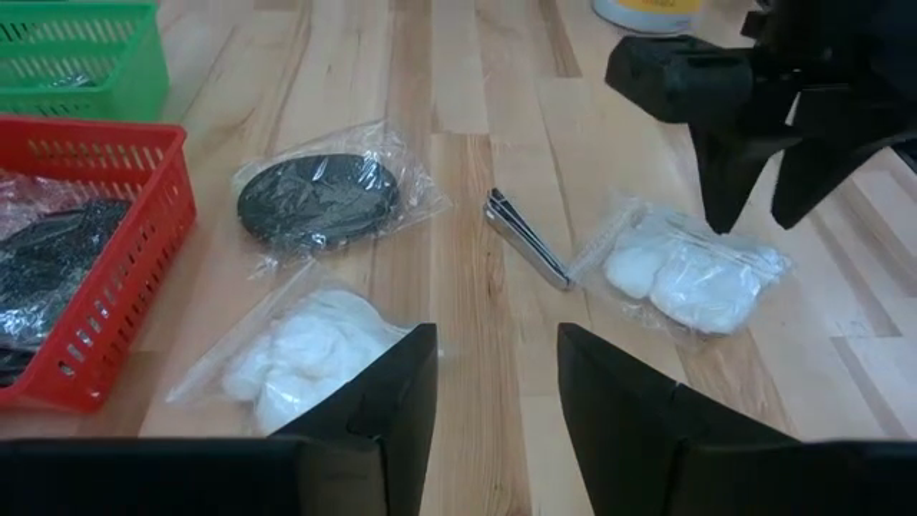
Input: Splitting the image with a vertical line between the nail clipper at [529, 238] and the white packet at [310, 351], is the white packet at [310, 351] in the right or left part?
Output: Left
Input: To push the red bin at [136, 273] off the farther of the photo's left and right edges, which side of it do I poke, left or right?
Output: Left
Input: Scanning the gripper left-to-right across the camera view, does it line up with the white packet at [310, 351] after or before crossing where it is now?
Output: Before
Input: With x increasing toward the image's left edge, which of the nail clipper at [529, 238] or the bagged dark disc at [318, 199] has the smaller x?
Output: The nail clipper
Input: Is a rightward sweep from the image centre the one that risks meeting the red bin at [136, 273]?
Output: No
